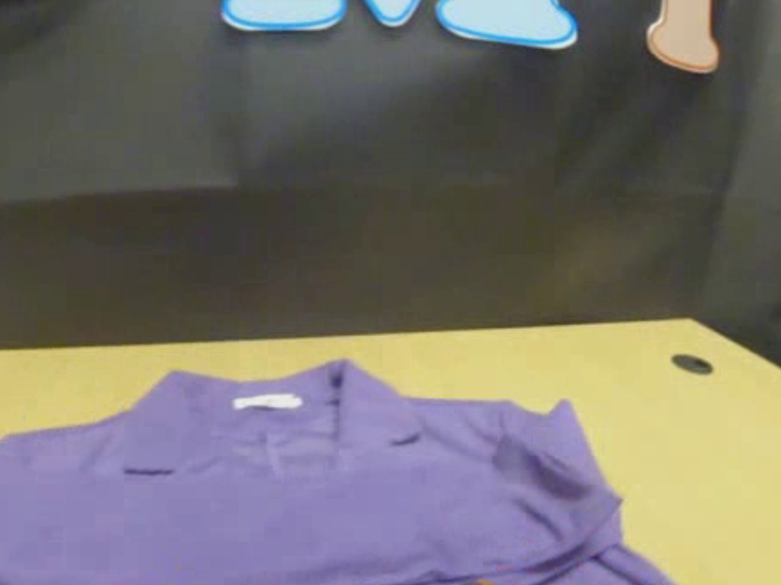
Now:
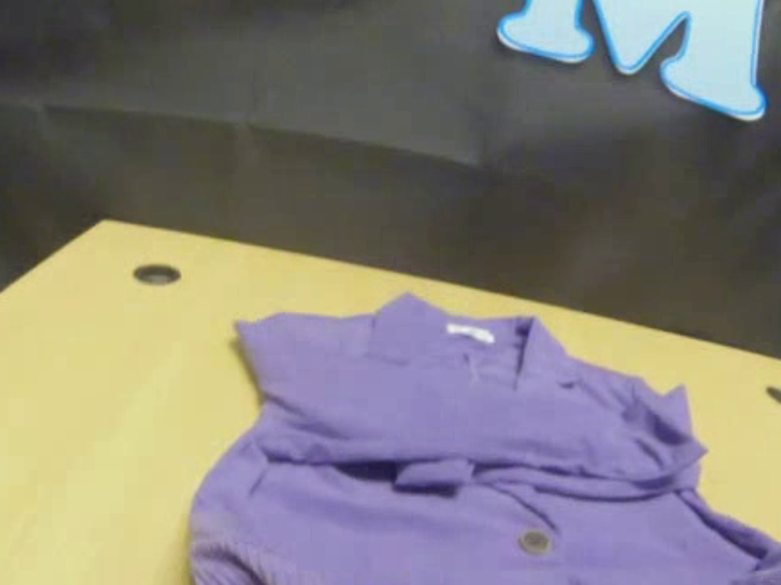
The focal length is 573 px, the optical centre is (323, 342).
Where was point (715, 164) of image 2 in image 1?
[532, 112]
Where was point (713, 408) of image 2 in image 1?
[614, 405]
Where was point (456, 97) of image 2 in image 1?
[184, 108]
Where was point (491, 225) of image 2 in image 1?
[271, 255]
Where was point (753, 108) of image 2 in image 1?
[561, 34]
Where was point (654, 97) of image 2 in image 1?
[436, 47]
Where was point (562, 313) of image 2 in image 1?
[394, 339]
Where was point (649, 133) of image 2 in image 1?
[439, 93]
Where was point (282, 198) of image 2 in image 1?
[18, 281]
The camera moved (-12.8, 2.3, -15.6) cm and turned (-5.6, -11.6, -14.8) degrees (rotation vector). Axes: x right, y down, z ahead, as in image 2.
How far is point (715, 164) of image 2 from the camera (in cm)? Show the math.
Same point in image 1: (532, 112)
Lens distortion: too large to triangulate
Depth: about 62.4 cm
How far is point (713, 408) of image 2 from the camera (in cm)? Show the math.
Same point in image 1: (614, 405)
Lens distortion: too large to triangulate
Depth: about 60.1 cm
